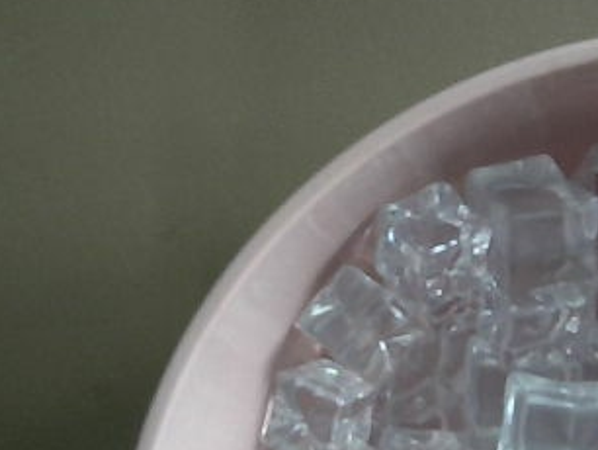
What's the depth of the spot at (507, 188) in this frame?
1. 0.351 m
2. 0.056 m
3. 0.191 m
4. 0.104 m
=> 3.
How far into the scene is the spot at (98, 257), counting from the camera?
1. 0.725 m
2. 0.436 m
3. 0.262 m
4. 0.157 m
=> 3.
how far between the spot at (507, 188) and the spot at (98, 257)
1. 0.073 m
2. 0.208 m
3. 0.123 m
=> 3.
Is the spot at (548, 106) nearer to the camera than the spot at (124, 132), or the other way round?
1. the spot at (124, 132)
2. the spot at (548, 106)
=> 2.
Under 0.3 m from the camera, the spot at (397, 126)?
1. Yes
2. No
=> 1.
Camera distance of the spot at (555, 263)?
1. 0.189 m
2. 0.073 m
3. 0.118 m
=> 1.
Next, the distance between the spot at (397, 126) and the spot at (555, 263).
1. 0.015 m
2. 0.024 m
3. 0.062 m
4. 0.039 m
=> 3.
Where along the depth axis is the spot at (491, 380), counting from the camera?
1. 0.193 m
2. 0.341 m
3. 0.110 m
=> 1.
